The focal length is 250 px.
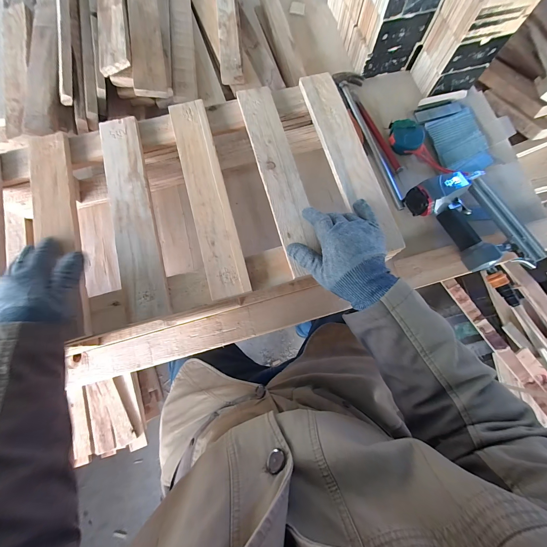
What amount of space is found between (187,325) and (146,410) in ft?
2.234

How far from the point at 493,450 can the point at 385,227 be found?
28.8 centimetres

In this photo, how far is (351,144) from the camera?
42.8 cm

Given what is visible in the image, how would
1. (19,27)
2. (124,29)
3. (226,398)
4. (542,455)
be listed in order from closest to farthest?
(542,455) → (226,398) → (124,29) → (19,27)

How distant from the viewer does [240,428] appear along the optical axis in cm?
29.5

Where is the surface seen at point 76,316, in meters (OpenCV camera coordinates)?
(-0.268, 0.058, 0.346)

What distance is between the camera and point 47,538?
0.242 m

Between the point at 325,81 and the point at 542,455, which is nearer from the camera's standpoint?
the point at 542,455

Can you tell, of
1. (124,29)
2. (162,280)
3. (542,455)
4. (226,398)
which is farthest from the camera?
(124,29)

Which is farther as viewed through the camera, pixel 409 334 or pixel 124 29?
pixel 124 29

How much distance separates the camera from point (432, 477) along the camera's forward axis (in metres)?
0.205

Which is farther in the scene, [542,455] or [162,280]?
[162,280]

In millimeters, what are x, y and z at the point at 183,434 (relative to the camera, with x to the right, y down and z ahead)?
(-166, 295, 467)

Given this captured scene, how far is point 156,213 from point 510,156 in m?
0.782

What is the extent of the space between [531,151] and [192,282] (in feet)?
3.860

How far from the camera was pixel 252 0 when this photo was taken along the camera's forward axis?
2.136 ft

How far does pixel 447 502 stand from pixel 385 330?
0.533ft

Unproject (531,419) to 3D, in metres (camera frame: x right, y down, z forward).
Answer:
(0.285, 0.161, 0.281)

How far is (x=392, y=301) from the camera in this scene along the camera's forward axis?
1.016 ft

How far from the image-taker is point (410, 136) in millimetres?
545

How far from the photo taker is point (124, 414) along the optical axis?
83.7cm

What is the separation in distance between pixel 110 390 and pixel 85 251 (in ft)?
1.909

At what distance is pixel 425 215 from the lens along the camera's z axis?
1.636 ft
